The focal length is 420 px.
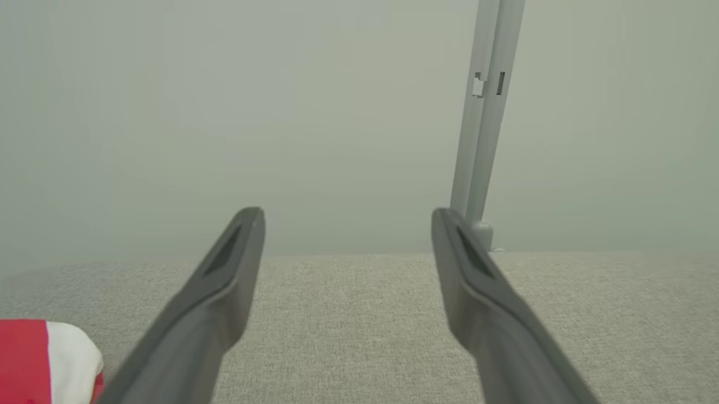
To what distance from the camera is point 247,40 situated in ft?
1.900

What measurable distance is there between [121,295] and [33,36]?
44.8cm

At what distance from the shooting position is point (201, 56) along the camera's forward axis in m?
0.581

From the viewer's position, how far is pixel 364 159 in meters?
0.670

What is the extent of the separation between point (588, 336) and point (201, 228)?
1.879 feet

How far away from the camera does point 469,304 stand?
0.082 m

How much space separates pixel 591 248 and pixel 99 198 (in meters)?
0.864

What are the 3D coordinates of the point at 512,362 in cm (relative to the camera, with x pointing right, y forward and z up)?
(2.5, 7.0, -2.6)

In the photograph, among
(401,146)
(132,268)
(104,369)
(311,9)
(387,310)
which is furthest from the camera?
(401,146)

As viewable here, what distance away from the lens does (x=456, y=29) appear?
60.5cm

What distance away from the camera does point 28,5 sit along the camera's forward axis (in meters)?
0.528

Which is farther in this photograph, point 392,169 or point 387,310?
point 392,169

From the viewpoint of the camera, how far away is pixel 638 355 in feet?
0.983

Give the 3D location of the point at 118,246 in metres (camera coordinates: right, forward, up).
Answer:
(-0.407, 0.688, -0.075)

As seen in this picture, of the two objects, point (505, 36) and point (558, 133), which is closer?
point (505, 36)

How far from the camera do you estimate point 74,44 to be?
55.5 centimetres

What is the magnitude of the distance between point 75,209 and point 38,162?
9.0cm
